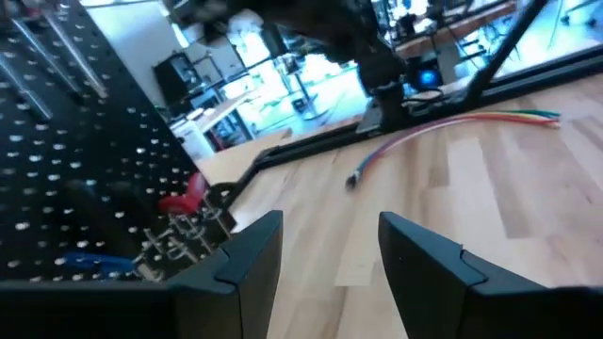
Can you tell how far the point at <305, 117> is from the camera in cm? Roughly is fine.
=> about 391 cm
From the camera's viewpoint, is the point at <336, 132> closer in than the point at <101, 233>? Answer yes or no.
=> no
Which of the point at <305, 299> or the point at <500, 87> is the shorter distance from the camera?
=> the point at <305, 299>
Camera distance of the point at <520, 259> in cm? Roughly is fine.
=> about 27 cm
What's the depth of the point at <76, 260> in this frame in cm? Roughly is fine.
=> about 32 cm
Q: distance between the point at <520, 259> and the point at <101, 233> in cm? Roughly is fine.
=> about 41 cm
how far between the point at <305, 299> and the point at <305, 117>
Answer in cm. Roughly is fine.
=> about 366 cm
